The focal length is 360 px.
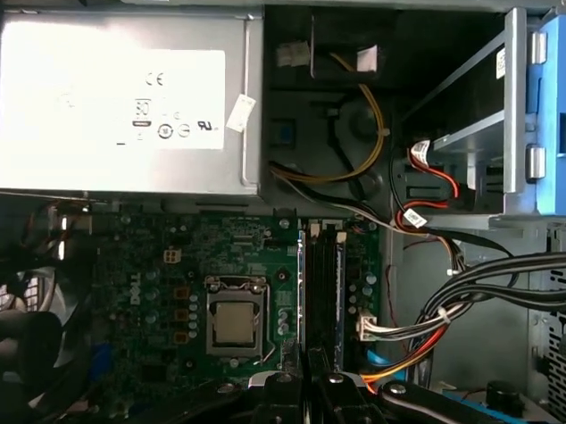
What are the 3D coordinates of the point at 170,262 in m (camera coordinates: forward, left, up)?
(0.281, 0.090, -0.041)

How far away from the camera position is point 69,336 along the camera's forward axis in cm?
22.4

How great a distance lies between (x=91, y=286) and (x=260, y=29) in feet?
0.65

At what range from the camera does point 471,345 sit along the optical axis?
1.027 feet

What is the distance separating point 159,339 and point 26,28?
23.2 cm

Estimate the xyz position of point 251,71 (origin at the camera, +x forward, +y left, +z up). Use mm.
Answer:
(152, 14, 60)

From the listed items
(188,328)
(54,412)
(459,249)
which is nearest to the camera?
(54,412)

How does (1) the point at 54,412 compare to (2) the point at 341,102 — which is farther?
(2) the point at 341,102

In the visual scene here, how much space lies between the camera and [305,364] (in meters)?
0.14

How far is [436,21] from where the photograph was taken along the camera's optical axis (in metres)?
0.16

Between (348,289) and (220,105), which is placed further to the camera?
(348,289)

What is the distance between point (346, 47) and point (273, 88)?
0.500 feet

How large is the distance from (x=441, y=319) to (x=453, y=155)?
116 millimetres

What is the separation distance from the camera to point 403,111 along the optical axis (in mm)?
298

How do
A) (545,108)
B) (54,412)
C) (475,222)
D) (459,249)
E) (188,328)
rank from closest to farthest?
(545,108)
(475,222)
(54,412)
(459,249)
(188,328)

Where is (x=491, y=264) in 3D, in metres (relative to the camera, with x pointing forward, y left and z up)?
(0.228, -0.135, -0.034)

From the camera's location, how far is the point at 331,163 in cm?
30.4

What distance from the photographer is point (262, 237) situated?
29.3 cm

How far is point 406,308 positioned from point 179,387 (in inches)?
8.03

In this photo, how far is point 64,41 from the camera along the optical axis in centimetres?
15.2

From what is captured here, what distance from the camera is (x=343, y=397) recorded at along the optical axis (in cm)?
9.6

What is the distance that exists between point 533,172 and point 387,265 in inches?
6.59

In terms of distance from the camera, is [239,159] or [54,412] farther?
[54,412]
